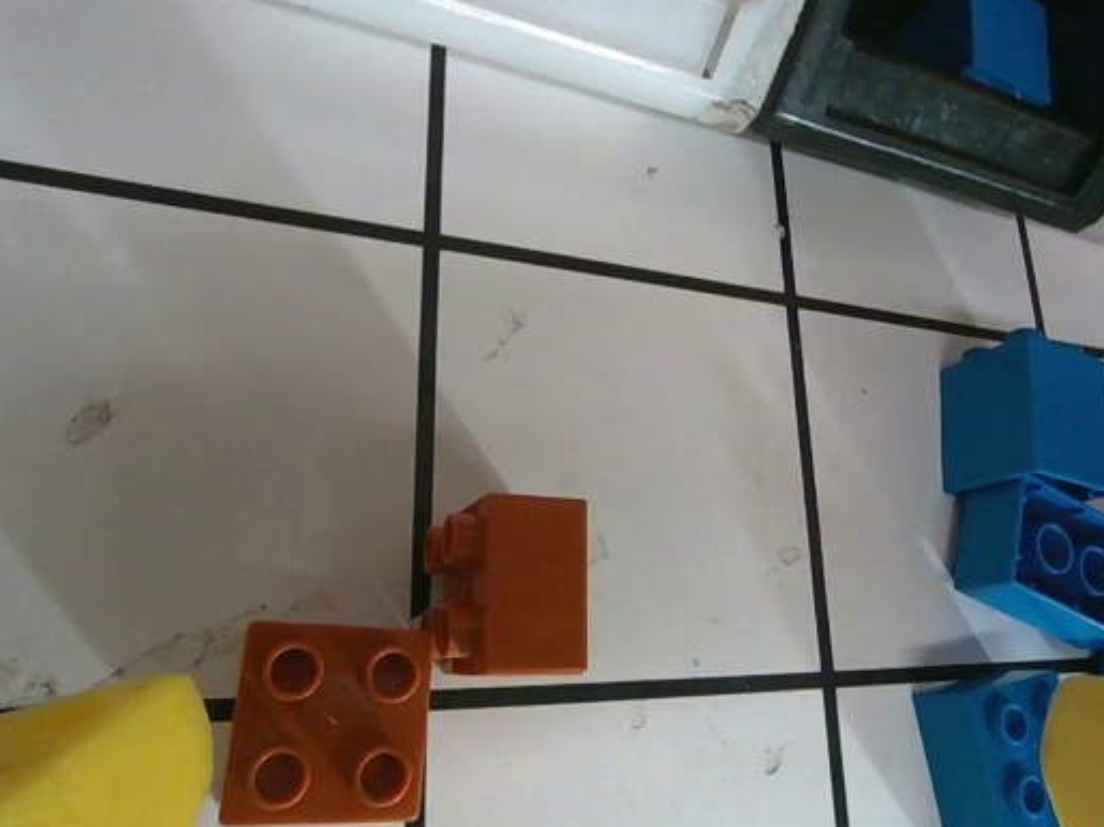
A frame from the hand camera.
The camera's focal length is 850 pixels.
For the blue lego @ <980, 725> to end up at the orange-brown lego @ <331, 710>, does it shift right or left?
=> Left
Is a gripper opening of 7 centimeters wide enough to fit around the orange-brown lego @ <331, 710>?
=> Yes
